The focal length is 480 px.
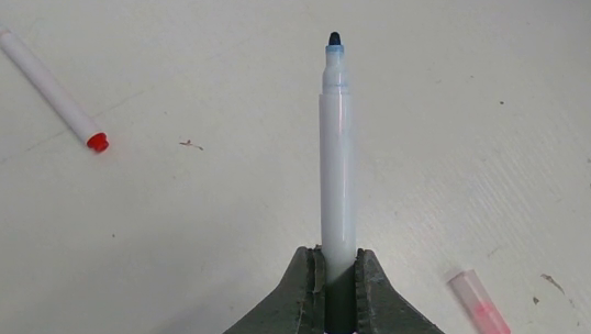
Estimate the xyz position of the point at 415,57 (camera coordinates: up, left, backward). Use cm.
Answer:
(6.5, -7.2, -28.3)

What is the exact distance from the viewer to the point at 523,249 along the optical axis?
10.02 inches

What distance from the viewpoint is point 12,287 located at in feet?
0.706

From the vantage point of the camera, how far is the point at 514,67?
29.2cm

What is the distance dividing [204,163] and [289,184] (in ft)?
0.142

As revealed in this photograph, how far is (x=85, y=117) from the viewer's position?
0.787 ft

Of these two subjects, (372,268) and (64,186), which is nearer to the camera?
(372,268)

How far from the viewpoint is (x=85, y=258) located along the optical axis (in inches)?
8.78

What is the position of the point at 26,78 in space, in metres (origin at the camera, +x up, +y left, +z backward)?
(0.042, 0.128, -0.246)

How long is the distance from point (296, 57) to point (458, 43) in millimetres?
103

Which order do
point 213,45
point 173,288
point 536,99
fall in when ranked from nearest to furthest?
1. point 173,288
2. point 213,45
3. point 536,99

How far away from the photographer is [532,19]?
30.6 centimetres

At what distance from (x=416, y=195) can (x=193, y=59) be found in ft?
0.454

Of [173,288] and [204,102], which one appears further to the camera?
[204,102]

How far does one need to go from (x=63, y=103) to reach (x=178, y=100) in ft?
0.171

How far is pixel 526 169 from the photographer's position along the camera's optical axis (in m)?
0.271

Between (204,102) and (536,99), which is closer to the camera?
(204,102)

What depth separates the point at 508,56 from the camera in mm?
294

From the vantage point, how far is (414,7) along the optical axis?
29.4cm

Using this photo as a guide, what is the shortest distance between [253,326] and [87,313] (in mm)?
155

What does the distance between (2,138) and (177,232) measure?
0.294 ft

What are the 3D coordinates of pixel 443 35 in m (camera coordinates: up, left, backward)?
(0.081, -0.091, -0.291)

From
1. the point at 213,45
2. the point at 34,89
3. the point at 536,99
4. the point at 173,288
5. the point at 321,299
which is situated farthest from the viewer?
the point at 536,99
